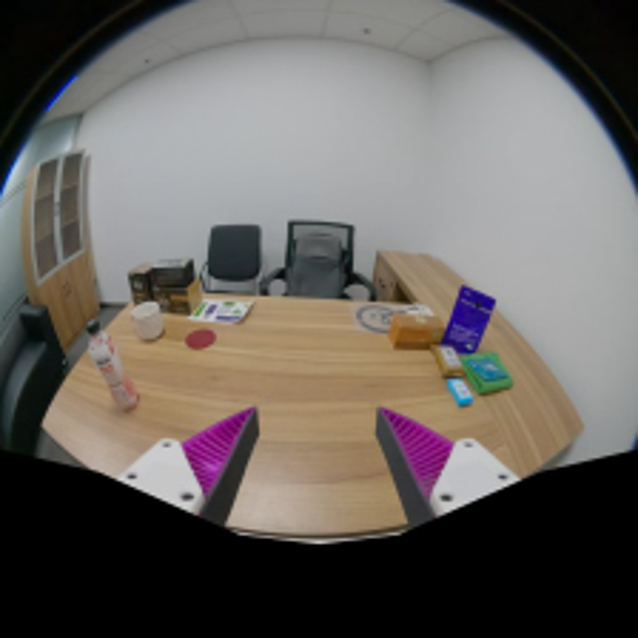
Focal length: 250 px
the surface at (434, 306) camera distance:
93.2 centimeters
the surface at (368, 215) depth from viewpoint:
179.7 centimeters
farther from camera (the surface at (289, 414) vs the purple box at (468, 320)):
the purple box at (468, 320)
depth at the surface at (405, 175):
162.3 centimeters
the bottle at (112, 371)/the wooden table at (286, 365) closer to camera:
the bottle
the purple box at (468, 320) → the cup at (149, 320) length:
90.2 centimeters
